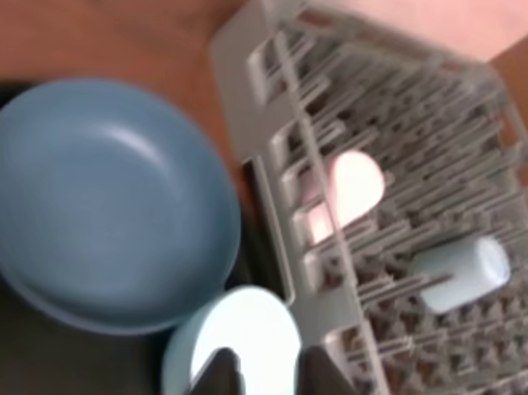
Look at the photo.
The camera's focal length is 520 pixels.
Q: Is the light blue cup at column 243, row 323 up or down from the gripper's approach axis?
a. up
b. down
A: b
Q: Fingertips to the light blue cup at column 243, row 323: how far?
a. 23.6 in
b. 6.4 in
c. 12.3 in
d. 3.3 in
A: c
